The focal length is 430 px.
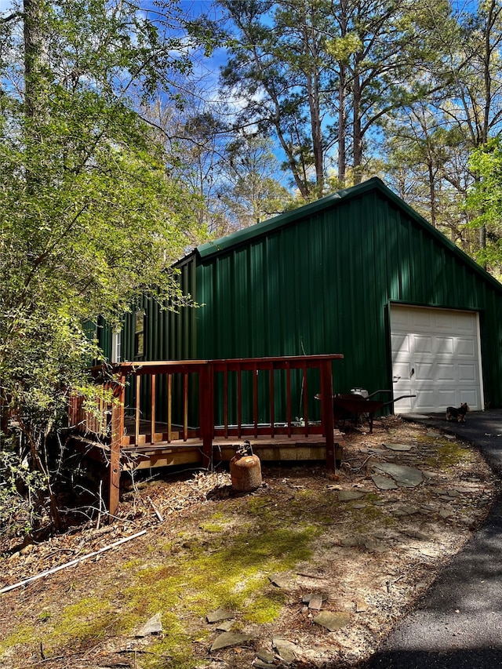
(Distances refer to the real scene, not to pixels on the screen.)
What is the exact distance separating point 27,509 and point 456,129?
737 inches

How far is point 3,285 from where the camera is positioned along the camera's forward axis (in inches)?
131

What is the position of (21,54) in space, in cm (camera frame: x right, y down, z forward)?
(-237, -289, 439)

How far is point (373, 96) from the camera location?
15.4 metres

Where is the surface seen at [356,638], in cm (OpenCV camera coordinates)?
(51, 146, 204)

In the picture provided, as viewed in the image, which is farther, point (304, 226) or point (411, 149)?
point (411, 149)

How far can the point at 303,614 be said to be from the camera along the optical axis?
2.26m

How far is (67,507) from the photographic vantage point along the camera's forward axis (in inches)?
215

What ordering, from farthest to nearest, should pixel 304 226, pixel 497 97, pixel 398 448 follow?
pixel 497 97 → pixel 304 226 → pixel 398 448

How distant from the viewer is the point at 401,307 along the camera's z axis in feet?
25.7

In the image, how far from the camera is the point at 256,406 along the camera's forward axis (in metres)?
4.64

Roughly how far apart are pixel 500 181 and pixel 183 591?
12.2 metres

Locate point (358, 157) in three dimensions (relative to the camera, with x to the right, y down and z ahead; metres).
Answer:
(4.12, -6.82, 16.36)

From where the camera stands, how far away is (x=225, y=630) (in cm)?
220

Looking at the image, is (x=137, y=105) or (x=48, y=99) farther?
(x=137, y=105)

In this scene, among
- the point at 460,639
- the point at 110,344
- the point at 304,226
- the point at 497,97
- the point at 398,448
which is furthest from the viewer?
the point at 497,97

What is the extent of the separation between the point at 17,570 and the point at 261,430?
8.72ft

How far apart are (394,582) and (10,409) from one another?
349cm

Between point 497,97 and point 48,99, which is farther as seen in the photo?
point 497,97

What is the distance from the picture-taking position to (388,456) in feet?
16.5

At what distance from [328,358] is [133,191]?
2447 millimetres

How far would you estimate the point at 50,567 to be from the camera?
365cm

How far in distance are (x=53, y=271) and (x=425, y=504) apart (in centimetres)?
373
